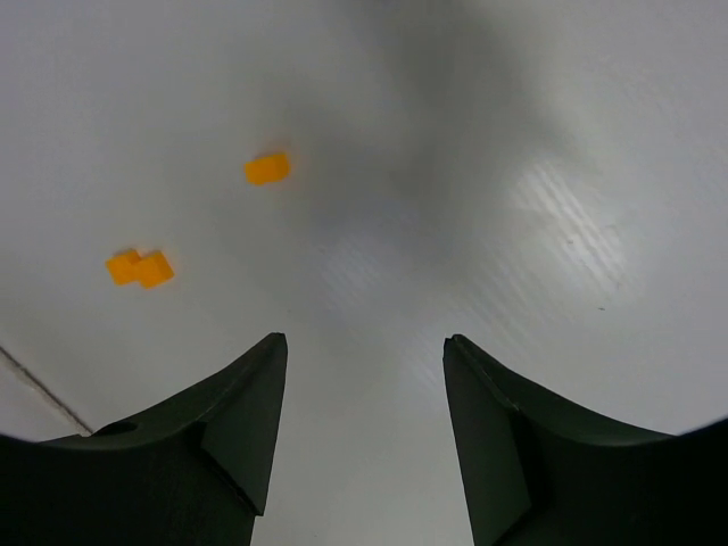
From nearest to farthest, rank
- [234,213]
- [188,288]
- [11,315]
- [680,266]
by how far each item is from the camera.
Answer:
[680,266]
[234,213]
[188,288]
[11,315]

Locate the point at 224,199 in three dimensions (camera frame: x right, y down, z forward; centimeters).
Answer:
(-7.7, -4.1, 23.2)

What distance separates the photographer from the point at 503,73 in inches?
7.22

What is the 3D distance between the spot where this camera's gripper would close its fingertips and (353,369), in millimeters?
110

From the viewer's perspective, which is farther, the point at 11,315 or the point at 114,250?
the point at 11,315

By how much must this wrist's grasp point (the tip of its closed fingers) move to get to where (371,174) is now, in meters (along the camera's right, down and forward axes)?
(0.002, -0.070, 0.062)

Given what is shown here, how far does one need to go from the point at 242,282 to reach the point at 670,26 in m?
0.223

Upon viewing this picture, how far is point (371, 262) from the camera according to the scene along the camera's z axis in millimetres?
227

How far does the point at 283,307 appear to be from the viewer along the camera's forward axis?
0.249 m

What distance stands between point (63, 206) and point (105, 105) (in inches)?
2.71

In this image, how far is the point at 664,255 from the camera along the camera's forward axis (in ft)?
0.644

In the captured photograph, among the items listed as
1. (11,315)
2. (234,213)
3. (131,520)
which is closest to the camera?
(131,520)

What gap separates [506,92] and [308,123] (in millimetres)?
89

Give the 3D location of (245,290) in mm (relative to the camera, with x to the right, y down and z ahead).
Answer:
(-71, 7, 250)

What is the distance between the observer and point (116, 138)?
0.232 meters

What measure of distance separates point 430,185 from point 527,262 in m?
0.058

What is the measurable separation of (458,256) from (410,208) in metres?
0.033

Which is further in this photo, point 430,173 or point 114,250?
point 114,250

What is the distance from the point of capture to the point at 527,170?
0.195 meters

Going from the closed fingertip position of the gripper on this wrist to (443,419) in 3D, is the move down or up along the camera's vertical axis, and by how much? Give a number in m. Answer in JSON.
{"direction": "down", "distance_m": 0.058}

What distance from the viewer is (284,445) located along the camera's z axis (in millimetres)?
288

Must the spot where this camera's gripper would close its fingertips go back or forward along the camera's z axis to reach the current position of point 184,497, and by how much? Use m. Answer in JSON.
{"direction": "back", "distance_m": 0.082}

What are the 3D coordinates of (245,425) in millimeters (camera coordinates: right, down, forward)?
(-28, 33, 99)

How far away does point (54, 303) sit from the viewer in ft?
0.932

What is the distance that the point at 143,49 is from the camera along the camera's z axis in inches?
8.30

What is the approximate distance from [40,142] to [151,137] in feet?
0.232

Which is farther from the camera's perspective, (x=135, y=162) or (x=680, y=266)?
(x=135, y=162)
